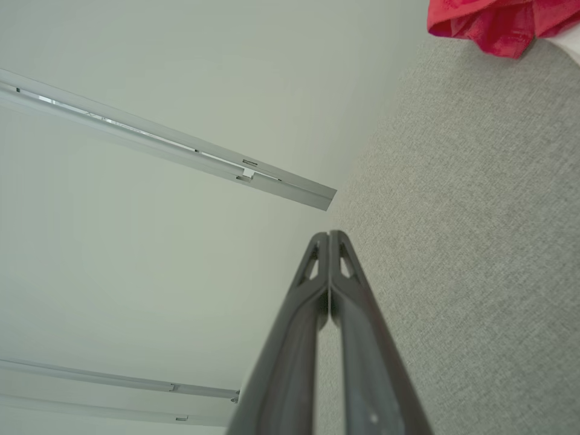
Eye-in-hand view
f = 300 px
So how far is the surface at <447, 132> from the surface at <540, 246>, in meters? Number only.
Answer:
0.122
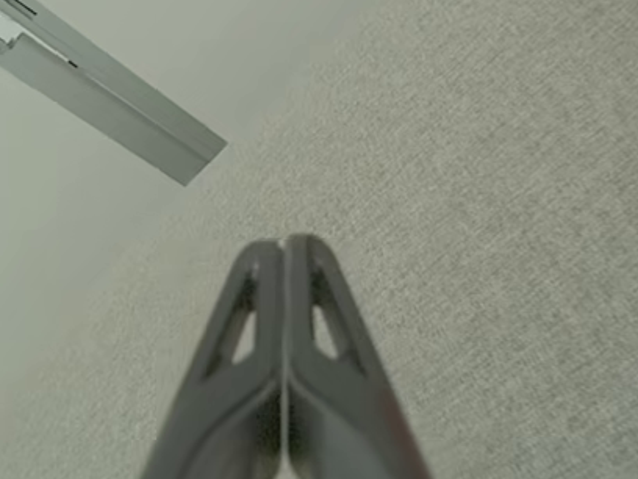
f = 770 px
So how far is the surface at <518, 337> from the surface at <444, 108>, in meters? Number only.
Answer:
0.111
